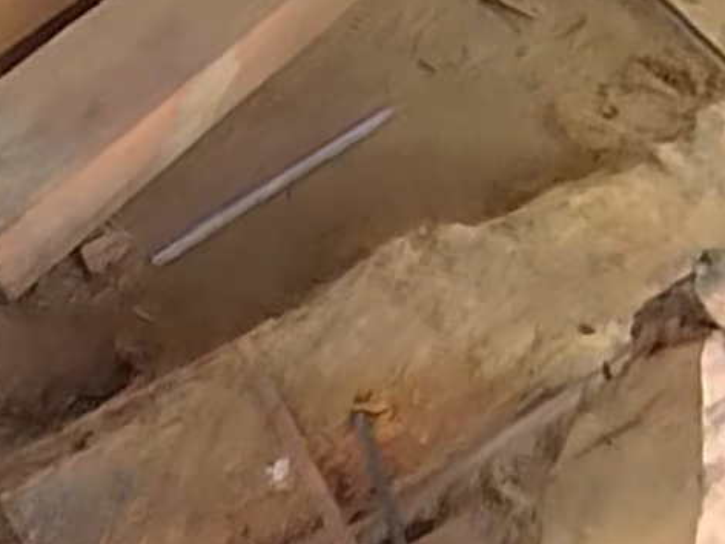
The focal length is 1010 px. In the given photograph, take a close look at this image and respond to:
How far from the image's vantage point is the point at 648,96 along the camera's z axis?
5.531 feet

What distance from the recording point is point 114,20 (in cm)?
145.8

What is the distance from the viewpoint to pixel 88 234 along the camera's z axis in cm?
145.4

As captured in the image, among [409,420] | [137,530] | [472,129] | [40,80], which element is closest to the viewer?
[137,530]

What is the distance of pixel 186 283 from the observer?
4.827 ft

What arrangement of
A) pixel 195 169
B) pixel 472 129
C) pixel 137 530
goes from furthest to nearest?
1. pixel 472 129
2. pixel 195 169
3. pixel 137 530

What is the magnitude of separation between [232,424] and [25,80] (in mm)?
622

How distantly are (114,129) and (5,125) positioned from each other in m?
0.154

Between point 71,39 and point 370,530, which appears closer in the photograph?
point 370,530

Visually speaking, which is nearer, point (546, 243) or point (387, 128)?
point (546, 243)

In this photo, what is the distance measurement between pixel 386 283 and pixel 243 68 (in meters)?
0.498

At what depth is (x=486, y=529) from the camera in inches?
52.82

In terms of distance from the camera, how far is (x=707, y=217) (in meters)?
1.338

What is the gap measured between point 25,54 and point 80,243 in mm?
295

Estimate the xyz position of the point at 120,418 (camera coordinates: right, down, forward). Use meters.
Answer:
(-0.279, 0.169, 1.146)

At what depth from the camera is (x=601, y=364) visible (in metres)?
1.206

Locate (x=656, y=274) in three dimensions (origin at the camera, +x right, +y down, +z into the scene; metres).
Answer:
(0.367, 0.003, 1.296)

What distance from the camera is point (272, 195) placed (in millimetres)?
1556

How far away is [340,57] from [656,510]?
1020mm

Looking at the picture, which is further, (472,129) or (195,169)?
(472,129)

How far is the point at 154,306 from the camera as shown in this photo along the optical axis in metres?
1.444

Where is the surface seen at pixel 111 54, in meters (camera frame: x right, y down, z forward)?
(-0.359, -0.311, 1.420)

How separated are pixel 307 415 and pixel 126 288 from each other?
0.430 meters
